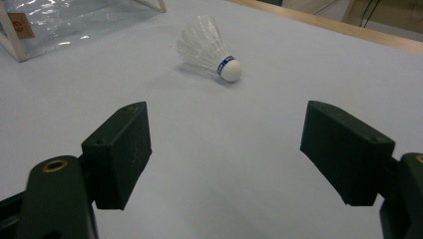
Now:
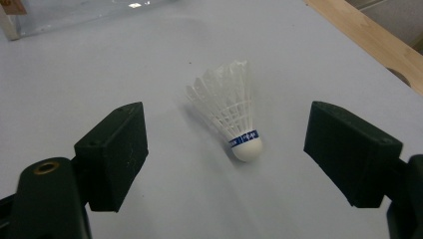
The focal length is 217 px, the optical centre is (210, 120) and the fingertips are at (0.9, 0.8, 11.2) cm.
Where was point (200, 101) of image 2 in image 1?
[188, 48]
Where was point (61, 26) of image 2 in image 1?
[59, 47]
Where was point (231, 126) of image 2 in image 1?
[215, 57]
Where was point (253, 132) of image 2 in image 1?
[230, 57]
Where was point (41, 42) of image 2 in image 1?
[47, 58]
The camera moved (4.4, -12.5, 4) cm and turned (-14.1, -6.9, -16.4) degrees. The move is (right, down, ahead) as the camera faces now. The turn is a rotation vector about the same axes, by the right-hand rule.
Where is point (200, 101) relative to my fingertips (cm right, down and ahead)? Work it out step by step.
Match in image 1: (188, 48)
Lens distortion: small
With the camera's turn undone = (188, 48) rotated by (14.1, 6.9, 16.4) degrees = (245, -17)
Disparity in y = -17 - 101 = -118 px
Pixels from centre = -17 - 120 = -137 px
Depth = (focal length · move down - pixels from centre · move ahead) / disparity = (217 · (-12.5) - (-137) · 4) / (-118) = (-2712.5 - (-548)) / (-118) = -2164.5 / (-118) = 18.3 cm
Right of the camera = (x - centre x) · depth / focal length = (200 - 210) · 18.3 / 217 = -0.8 cm
Down from the camera = (y - centre y) · depth / focal length = (101 - 120) · 18.3 / 217 = -1.6 cm
From the fingertips = (right, down, depth) - fingertips = (-0.8, -1.6, 18.3) - (0.9, 0.8, 11.2) = (-1.7, -2.4, 7.1) cm
Would closing now pinch that exact spot? no
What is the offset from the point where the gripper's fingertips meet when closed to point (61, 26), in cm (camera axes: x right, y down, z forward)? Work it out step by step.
Match in image 1: (59, 47)
Lens distortion: small
With the camera's turn undone = (59, 47) rotated by (14.1, 6.9, 16.4) degrees = (112, -52)
Disparity in y = -52 - 26 = -78 px
Pixels from centre = -52 - 120 = -172 px
Depth = (focal length · move down - pixels from centre · move ahead) / disparity = (217 · (-12.5) - (-172) · 4) / (-78) = (-2712.5 - (-688)) / (-78) = -2024.5 / (-78) = 26.0 cm
Right of the camera ≈ -18.1 cm
Down from the camera ≈ -11.3 cm
From the fingertips = (right, down, depth) - fingertips = (-18.1, -11.3, 26.0) - (0.9, 0.8, 11.2) = (-19.0, -12.1, 14.8) cm
Would closing now pinch that exact spot? no
